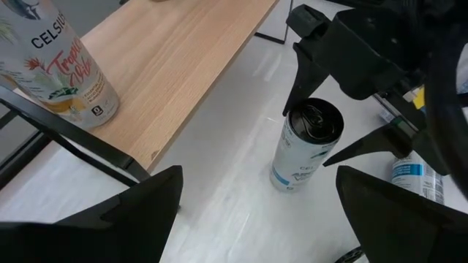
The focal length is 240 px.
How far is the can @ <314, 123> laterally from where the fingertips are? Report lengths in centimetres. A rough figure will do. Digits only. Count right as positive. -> 7
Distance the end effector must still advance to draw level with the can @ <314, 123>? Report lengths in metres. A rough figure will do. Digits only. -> 0.13
